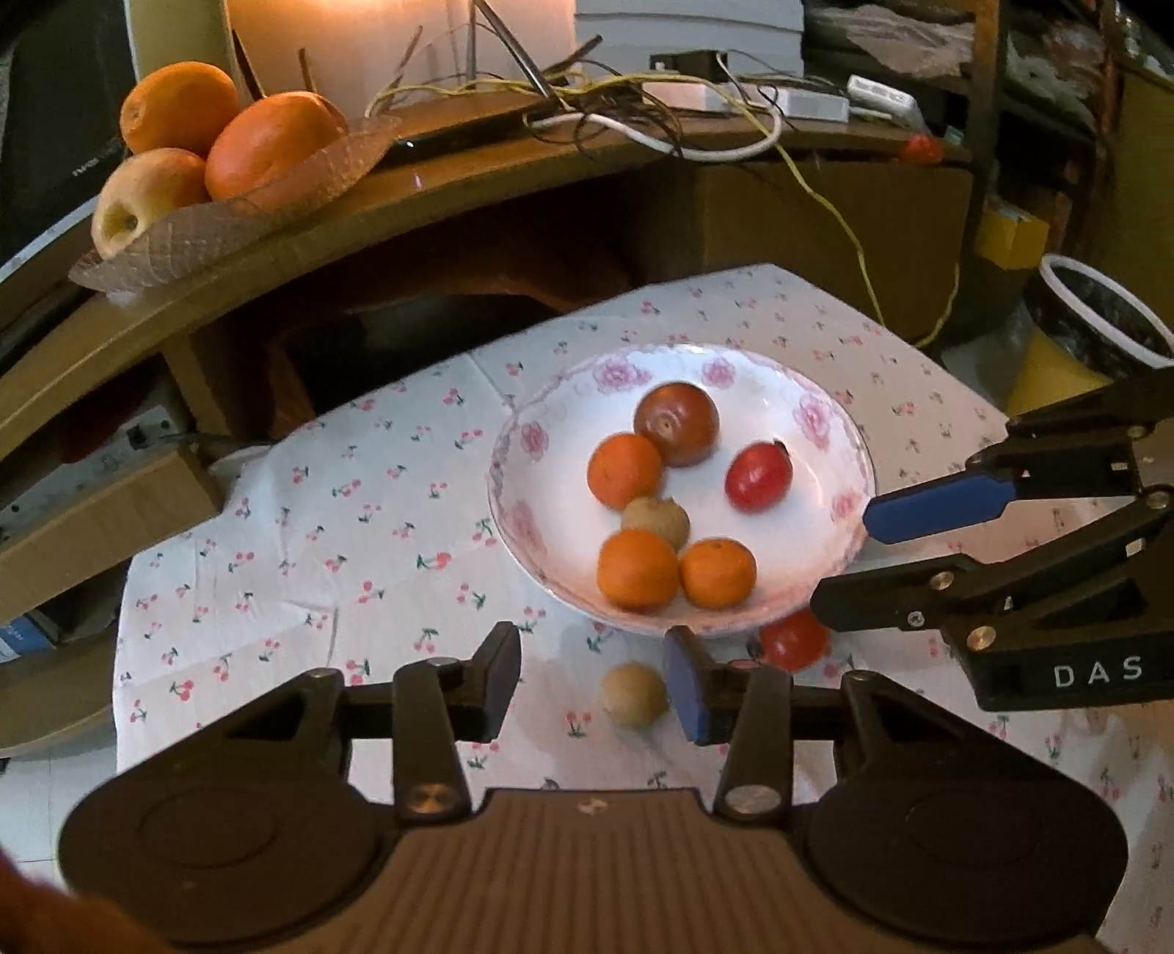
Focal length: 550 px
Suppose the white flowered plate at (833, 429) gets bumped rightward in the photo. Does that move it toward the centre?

no

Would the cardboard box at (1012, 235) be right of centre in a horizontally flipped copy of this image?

no

